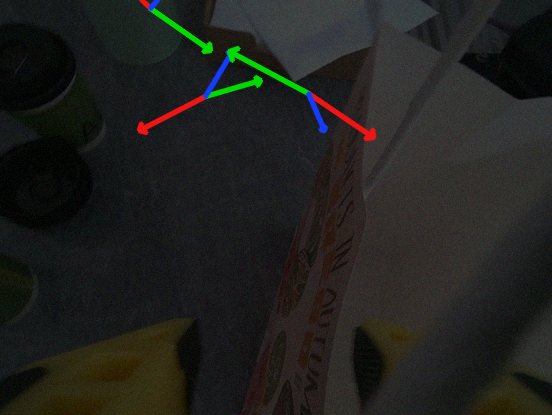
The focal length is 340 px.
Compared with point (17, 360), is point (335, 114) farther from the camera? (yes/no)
Yes
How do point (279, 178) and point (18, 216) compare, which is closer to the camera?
Point (18, 216)
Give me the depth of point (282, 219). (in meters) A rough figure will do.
0.38 meters
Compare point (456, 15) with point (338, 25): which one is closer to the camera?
Point (338, 25)
